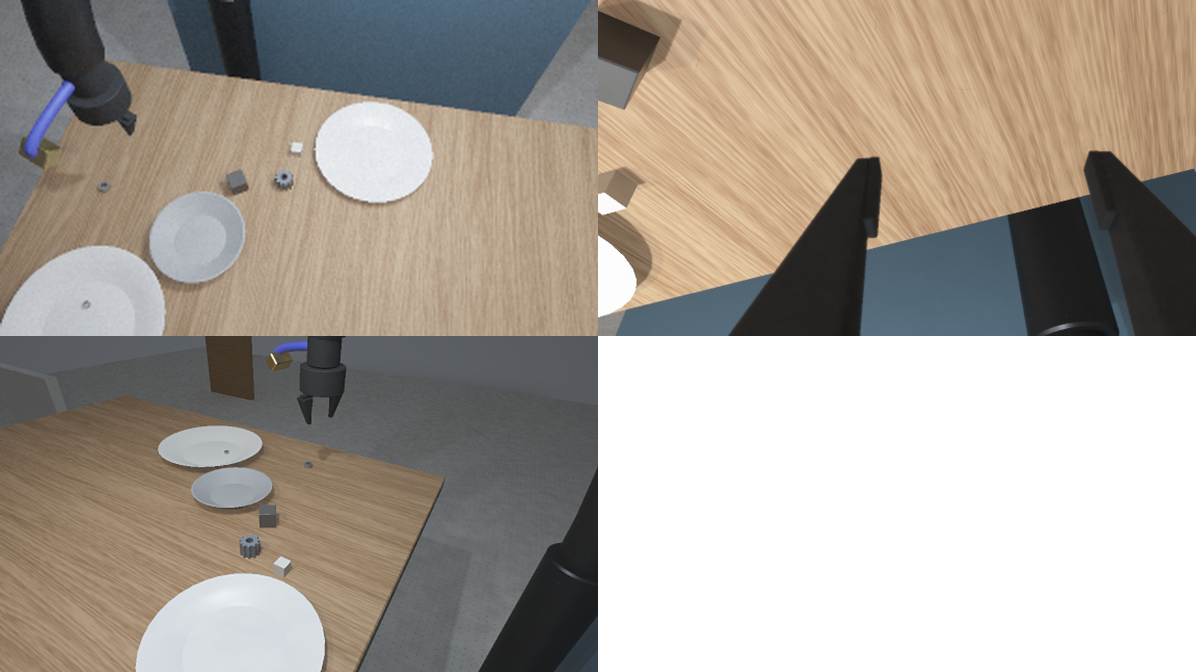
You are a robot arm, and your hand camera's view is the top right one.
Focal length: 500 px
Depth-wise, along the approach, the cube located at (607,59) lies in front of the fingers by 10 cm.
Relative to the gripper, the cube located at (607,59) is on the left.
